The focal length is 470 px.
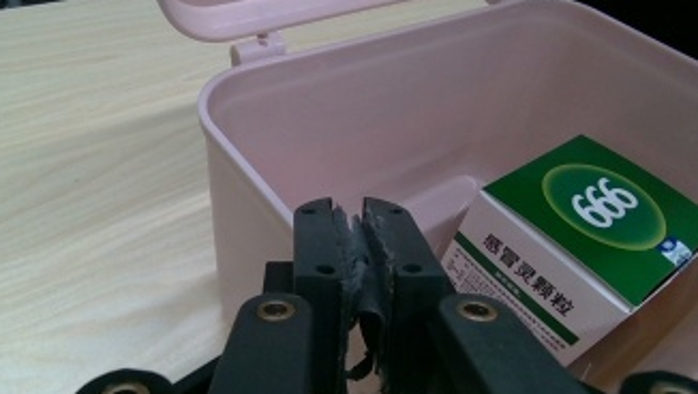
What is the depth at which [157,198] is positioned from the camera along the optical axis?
0.28 meters

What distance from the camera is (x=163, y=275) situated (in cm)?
24.3

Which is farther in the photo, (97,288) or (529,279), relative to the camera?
(97,288)

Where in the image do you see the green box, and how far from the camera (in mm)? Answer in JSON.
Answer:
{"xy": [594, 243], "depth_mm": 201}

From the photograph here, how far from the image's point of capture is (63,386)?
0.19 metres

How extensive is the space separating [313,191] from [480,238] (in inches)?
3.32

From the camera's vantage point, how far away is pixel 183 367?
21.1cm

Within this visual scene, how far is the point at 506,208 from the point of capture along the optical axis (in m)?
0.21

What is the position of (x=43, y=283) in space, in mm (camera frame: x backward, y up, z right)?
(-226, -45, -159)

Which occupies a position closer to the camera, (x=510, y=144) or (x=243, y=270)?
(x=243, y=270)

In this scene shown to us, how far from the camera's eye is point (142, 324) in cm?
22.2

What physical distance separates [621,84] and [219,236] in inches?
8.43

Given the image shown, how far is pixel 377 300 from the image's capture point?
0.285ft

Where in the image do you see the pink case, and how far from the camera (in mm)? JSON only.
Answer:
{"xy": [305, 120], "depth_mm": 202}

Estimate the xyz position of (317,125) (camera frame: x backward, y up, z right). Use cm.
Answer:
(-20.9, 3.2, -1.4)

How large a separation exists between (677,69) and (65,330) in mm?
316

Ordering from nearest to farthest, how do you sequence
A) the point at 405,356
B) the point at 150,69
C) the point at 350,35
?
the point at 405,356
the point at 150,69
the point at 350,35

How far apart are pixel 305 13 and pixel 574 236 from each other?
14.3cm

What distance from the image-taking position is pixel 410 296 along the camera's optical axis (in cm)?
8.0
